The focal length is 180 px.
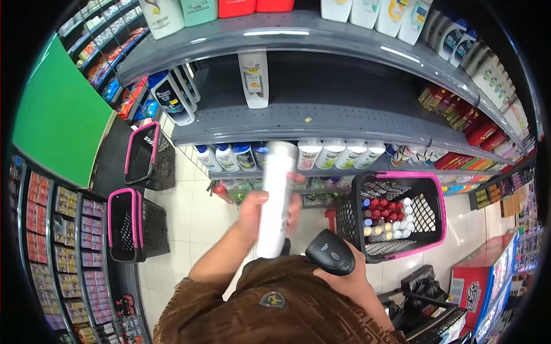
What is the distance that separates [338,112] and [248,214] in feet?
1.27

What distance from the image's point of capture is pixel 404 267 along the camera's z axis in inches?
51.31

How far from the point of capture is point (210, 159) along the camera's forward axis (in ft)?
2.13

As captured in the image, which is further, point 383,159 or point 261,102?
point 383,159

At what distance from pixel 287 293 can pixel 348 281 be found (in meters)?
0.12

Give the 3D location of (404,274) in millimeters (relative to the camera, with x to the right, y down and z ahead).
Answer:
(1282, 947, 1268)

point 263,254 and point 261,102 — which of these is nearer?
point 263,254

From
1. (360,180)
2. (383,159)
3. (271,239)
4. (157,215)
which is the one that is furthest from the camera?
(157,215)

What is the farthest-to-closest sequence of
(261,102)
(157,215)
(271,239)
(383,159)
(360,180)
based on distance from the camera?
(157,215), (383,159), (360,180), (261,102), (271,239)

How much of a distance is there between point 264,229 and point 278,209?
4.6 centimetres

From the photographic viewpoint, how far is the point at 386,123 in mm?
478

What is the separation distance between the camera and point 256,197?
29.3cm

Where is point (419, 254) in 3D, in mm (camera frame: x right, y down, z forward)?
(1533, 793, 1327)

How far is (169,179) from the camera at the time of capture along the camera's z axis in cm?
147.0

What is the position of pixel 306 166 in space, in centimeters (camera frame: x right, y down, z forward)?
(11.3, -6.3, 72.1)

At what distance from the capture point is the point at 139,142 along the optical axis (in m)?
1.27

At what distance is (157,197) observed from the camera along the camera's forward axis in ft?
4.86

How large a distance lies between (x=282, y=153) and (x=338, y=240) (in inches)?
7.11

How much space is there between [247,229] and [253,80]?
1.106 ft

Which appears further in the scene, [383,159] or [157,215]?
[157,215]

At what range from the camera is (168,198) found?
1.52m

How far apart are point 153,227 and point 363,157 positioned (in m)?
1.56

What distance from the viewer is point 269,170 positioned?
30.8cm
